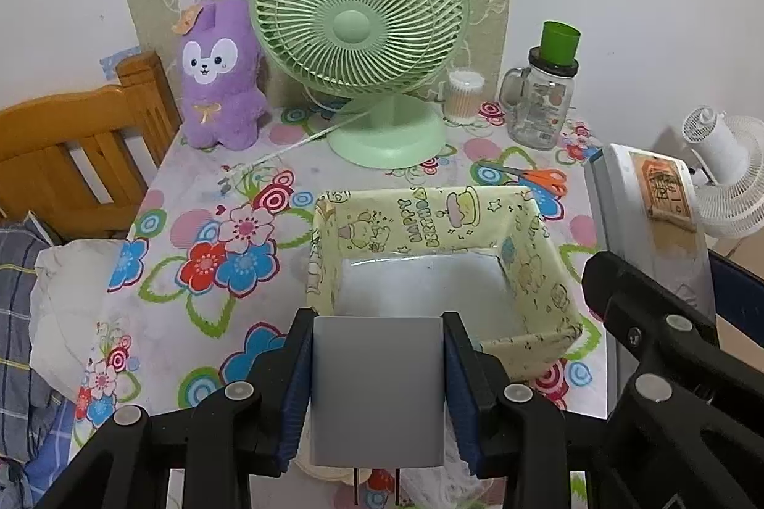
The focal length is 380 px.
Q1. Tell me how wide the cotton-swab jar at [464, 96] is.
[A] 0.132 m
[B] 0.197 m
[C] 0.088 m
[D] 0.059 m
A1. D

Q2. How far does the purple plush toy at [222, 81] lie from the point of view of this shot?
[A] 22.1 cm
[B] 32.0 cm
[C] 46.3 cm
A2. C

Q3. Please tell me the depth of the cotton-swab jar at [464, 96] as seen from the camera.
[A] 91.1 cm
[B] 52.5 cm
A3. B

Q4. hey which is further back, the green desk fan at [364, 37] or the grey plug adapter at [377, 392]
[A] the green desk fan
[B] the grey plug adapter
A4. A

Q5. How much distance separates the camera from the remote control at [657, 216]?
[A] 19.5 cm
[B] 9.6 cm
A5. B

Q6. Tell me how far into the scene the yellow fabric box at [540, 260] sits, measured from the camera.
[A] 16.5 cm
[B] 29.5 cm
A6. B

